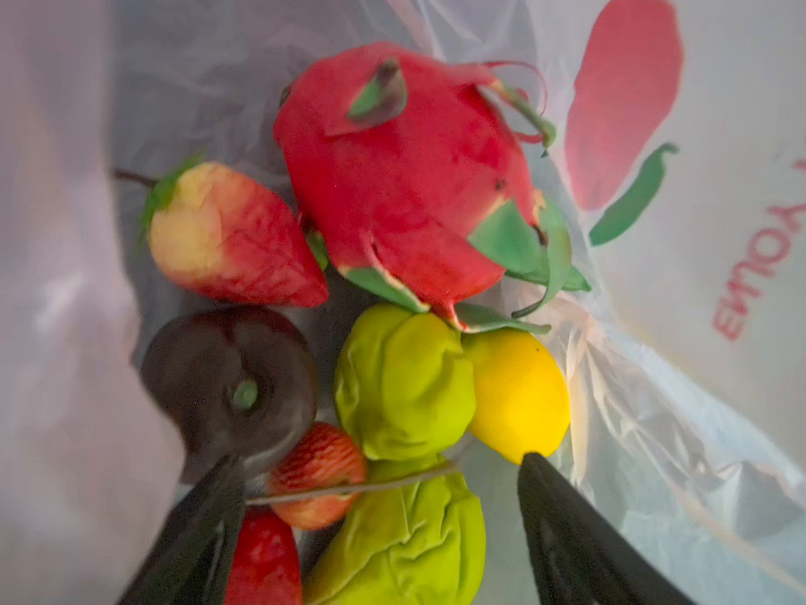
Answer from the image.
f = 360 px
In a re-render with exponential distance fog, which would show weaker contrast, the round yellow toy lemon or the dragon fruit at (x=423, y=204)?
A: the round yellow toy lemon B: the dragon fruit
Answer: A: the round yellow toy lemon
If both were the same real size, which would look smaller in the photo: the dragon fruit at (x=423, y=204) or the round yellow toy lemon?
A: the round yellow toy lemon B: the dragon fruit
Answer: A: the round yellow toy lemon
Which way should the strawberry at (x=228, y=247) slide to reach the nearer side edge of the photo, left or right?
A: left B: right
Answer: A: left
Suppose a hand passes sideways just in front of the lens, blocking the round yellow toy lemon later than the strawberry at (x=228, y=247). From which side, right or left, did it enter?
A: left B: right
Answer: A: left
